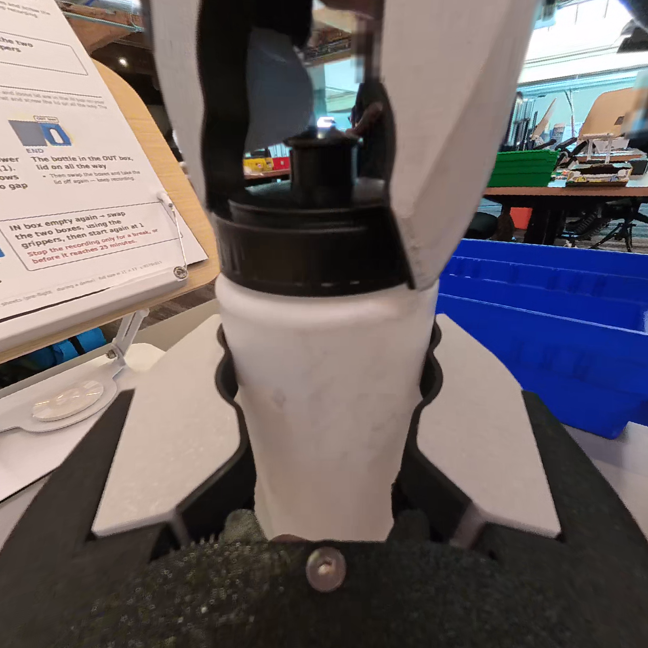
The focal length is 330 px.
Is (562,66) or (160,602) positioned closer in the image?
(160,602)

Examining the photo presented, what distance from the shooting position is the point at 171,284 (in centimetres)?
29.6

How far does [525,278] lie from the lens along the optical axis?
0.422 meters

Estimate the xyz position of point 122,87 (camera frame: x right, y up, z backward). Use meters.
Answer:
(-0.199, 0.232, -0.342)

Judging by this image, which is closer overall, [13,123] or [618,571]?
[618,571]

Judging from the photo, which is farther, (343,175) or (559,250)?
(559,250)

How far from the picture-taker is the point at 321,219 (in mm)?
74

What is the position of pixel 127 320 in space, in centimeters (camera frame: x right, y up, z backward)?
(-20.9, 0.2, -35.2)

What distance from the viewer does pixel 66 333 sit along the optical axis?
248 mm

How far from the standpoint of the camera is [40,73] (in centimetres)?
29.2

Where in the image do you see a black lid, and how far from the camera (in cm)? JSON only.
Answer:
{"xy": [309, 257], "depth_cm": 7.6}

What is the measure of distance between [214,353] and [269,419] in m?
0.027

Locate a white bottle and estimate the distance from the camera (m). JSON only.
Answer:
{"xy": [330, 395], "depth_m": 0.090}

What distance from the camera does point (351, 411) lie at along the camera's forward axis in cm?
9.4

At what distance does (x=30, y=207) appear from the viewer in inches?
10.10

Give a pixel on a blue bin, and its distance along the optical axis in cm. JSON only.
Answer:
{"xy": [552, 332], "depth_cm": 24.3}

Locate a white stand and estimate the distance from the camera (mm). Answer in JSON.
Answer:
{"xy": [49, 408], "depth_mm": 330}

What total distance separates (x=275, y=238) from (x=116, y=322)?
2.518m

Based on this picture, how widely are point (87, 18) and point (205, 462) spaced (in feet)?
22.937

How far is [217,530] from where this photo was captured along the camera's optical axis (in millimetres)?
68

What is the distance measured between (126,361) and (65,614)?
0.431 metres
